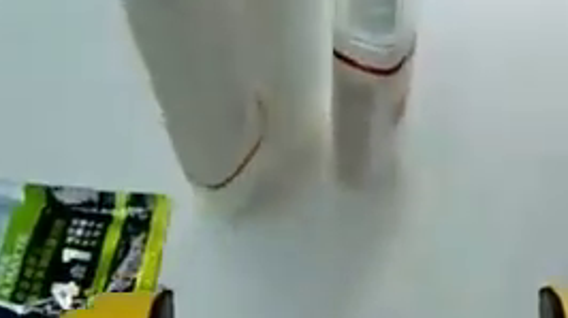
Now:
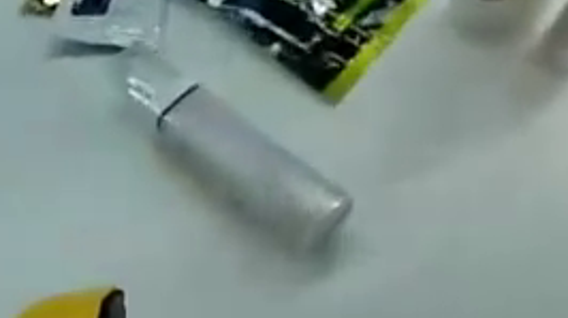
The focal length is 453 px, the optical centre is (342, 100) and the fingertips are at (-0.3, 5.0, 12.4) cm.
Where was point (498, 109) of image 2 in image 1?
[328, 277]
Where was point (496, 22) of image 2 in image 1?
[267, 177]
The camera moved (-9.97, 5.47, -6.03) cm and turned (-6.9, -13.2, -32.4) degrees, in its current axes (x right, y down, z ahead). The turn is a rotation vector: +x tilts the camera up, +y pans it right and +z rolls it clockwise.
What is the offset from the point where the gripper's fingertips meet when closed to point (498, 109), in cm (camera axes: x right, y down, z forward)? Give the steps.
In image 1: (328, 277)
Lens distortion: too large to triangulate
Estimated depth ~ 25.5 cm
Right of the camera ~ 9.2 cm
Down from the camera ~ 0.5 cm
From the fingertips = (right, down, depth) - fingertips = (9.2, 0.5, 25.5) - (-0.3, 5.0, 12.4) = (9.5, -4.5, 13.1) cm
Is that point where the fingertips would close? no
